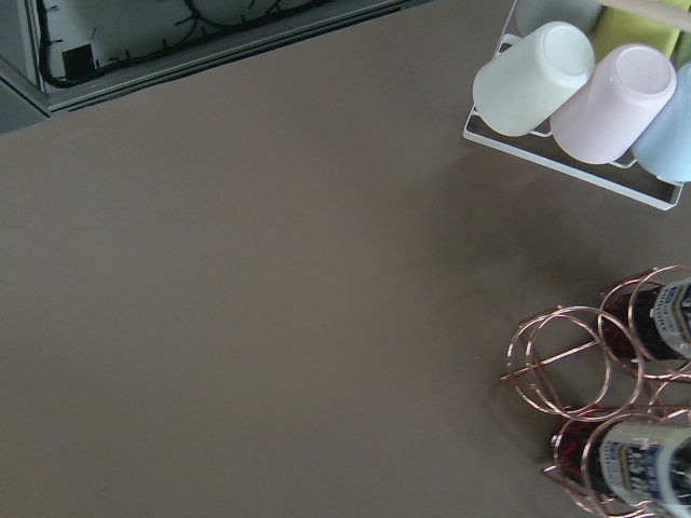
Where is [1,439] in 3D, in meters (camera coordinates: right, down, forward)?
(-0.343, 0.177, 0.497)

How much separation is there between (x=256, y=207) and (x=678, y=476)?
433 millimetres

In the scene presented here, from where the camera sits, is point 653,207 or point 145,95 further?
point 145,95

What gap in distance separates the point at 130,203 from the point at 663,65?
515 mm

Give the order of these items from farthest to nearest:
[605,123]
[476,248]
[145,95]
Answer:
[145,95] → [476,248] → [605,123]

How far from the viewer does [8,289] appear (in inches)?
21.00

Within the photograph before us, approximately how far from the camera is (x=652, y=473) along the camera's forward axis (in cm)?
32.5

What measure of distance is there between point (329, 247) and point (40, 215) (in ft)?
1.056

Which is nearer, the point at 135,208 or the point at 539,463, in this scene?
the point at 539,463

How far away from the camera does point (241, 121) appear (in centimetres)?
57.6

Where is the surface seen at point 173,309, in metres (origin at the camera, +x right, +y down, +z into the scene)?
(-0.180, 0.049, 0.524)

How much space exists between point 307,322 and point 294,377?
57 mm

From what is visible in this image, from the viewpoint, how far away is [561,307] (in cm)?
51.4

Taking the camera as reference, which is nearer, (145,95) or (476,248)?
(476,248)

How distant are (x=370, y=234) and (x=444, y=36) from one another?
10.33 inches

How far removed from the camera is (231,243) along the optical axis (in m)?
0.541

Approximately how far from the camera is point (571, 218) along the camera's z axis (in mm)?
538

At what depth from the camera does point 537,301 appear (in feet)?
1.700

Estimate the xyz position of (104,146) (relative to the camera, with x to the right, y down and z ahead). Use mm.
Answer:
(-275, -132, 571)

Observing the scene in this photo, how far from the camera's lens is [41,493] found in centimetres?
48.4

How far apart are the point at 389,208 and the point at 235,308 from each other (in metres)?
0.195

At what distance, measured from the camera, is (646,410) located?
48.7 cm

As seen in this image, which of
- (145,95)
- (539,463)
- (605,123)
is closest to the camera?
(605,123)
